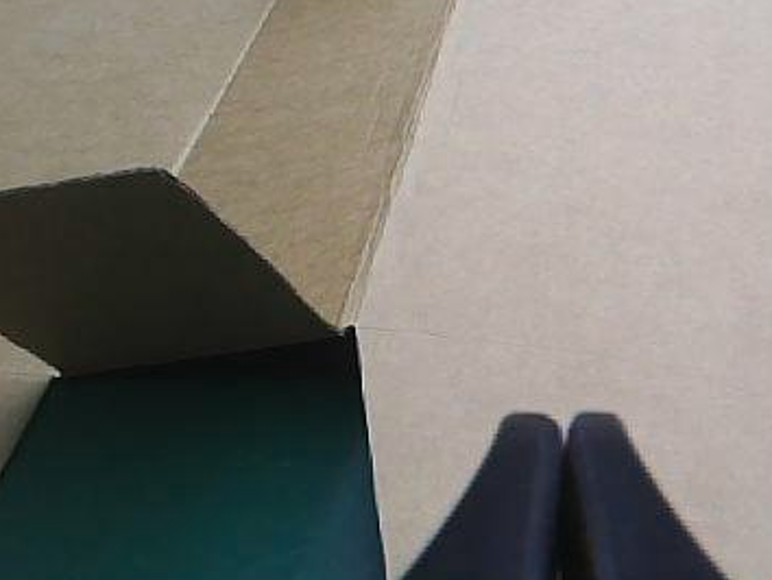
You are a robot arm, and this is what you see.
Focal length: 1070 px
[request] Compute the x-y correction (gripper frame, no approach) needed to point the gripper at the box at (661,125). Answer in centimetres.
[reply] 4.0 centimetres right and 4.1 centimetres down.
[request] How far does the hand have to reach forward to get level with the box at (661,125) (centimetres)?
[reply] ~28.7 centimetres.
